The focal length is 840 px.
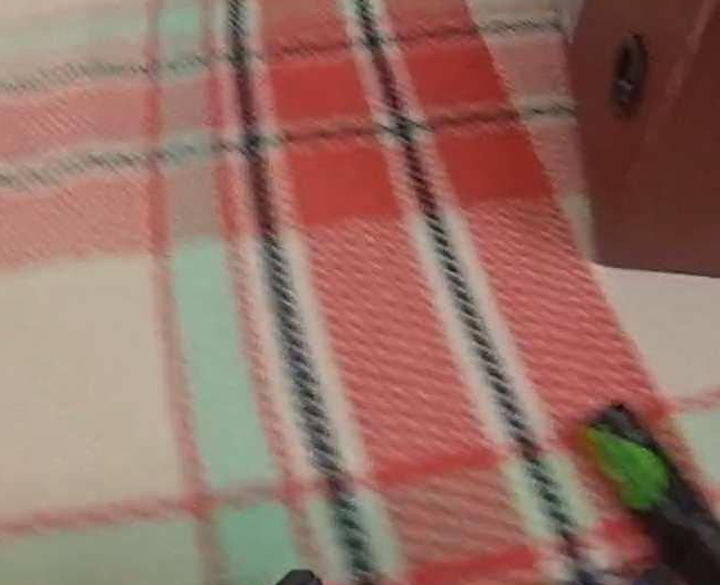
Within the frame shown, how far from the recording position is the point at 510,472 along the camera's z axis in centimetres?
20.5

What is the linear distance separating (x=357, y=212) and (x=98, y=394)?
3.78 inches

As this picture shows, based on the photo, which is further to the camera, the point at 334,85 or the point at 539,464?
the point at 334,85

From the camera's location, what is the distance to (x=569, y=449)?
21.0 centimetres

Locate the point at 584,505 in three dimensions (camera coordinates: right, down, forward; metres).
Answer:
(0.056, 0.053, 0.199)

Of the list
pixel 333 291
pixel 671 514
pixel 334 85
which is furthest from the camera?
pixel 334 85

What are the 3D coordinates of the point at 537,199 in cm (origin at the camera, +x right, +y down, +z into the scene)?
(5.7, -3.1, 26.6)

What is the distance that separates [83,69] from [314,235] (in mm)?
126

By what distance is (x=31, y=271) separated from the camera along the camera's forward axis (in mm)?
240

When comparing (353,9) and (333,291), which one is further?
(353,9)

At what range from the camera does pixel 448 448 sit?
0.21m

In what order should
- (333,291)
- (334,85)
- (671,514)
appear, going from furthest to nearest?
(334,85) > (333,291) > (671,514)

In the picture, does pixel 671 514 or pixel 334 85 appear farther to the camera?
pixel 334 85

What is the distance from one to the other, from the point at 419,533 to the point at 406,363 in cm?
4.9

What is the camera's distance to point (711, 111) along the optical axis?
0.19 metres

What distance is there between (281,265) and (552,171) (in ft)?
0.32

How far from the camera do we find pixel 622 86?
0.757 feet

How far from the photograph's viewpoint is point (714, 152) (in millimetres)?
201

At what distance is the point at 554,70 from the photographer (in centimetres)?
30.6

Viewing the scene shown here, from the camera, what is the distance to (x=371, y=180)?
0.27 metres

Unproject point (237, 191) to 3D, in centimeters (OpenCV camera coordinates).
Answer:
(-3.9, -3.2, 26.3)

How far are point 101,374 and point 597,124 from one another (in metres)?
0.17

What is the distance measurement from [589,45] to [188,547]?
0.674ft
